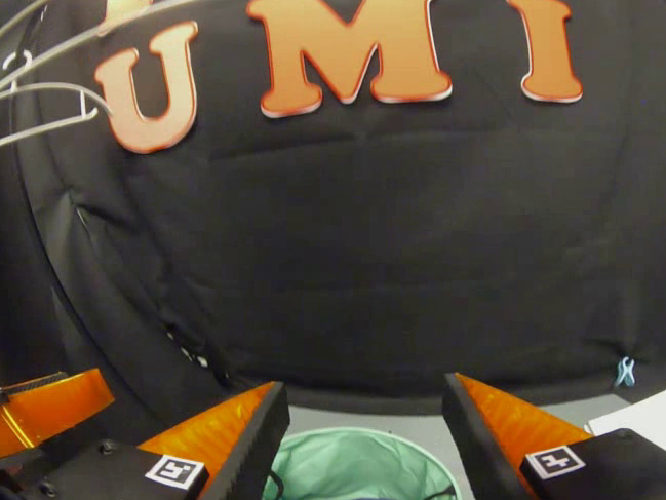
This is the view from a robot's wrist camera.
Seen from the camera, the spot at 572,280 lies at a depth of 71.0 cm.
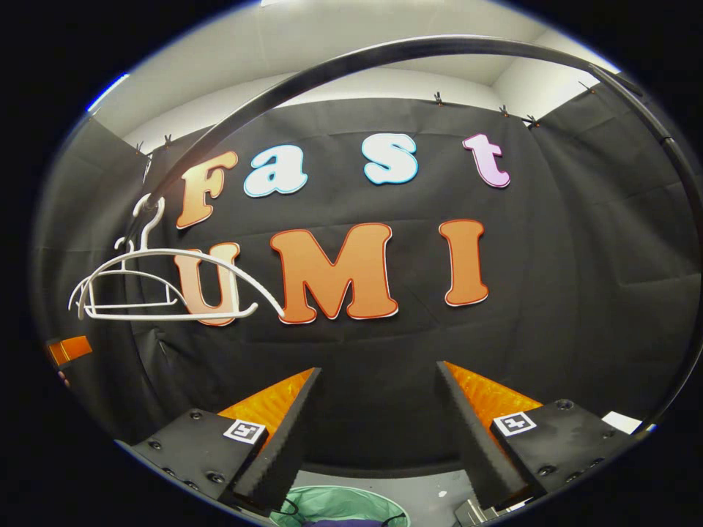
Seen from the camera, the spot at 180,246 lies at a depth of 68.3 cm.
